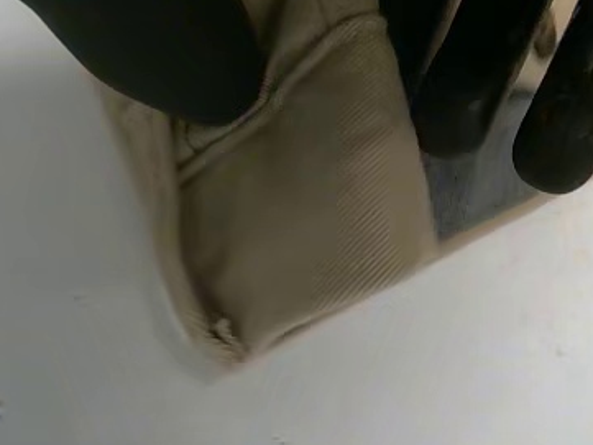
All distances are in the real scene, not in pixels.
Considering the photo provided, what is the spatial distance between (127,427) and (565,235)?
0.134m

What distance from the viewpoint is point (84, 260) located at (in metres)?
0.127

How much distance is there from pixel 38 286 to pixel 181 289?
0.083 ft

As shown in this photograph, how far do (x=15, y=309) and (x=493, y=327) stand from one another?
11.2 centimetres

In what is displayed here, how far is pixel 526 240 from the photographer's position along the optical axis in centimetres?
18.1

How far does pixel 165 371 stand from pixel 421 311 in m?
0.063

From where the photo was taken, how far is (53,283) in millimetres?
124

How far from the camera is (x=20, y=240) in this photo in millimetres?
123

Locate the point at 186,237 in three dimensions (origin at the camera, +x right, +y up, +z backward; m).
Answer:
(-0.021, -0.003, -0.130)

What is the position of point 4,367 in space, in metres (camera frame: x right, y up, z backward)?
(-0.050, -0.025, -0.118)

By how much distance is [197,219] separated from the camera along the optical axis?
5.07 inches

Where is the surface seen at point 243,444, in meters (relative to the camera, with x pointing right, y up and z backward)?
(-0.010, -0.043, -0.132)

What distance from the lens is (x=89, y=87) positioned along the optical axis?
134mm

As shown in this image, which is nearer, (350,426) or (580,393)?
(350,426)

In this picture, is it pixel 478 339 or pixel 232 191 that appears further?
pixel 478 339

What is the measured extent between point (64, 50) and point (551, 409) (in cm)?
14.7

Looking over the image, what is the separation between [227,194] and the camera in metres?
0.125

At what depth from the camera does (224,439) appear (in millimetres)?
130

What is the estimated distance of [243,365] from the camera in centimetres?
13.3

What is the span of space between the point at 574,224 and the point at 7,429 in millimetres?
158
